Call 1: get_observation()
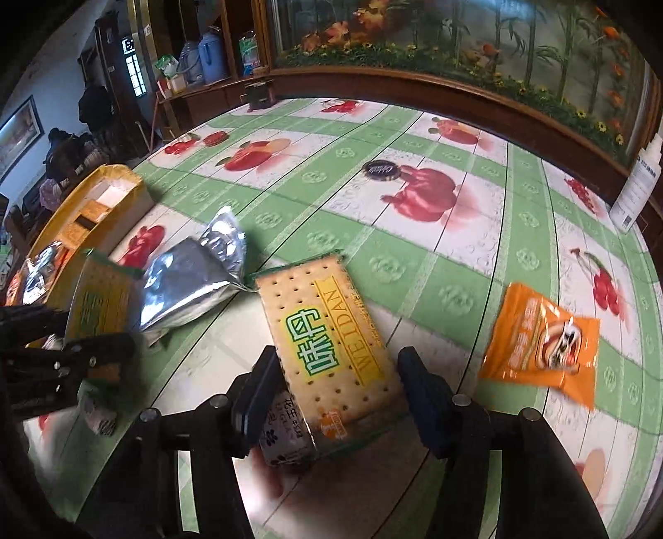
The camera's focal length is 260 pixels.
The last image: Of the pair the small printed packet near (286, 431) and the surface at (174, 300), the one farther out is the surface at (174, 300).
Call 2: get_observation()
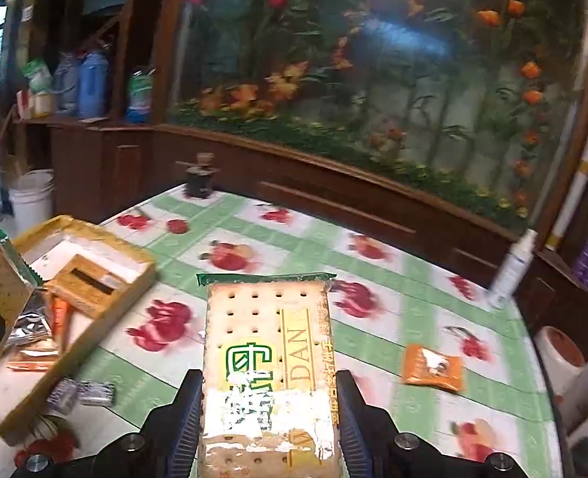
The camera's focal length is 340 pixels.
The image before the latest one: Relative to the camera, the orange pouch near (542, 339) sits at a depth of 4.2 inches.
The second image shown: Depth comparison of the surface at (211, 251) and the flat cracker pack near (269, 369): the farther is the surface at (211, 251).
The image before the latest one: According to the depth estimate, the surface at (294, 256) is 6.6 inches from the camera.
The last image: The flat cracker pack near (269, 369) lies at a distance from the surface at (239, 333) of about 0.7 inches.
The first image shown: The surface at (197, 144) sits 12.8 inches from the camera.
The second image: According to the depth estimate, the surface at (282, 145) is 53.4 inches from the camera.
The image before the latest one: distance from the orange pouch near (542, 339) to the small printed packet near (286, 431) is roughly 5.6 inches
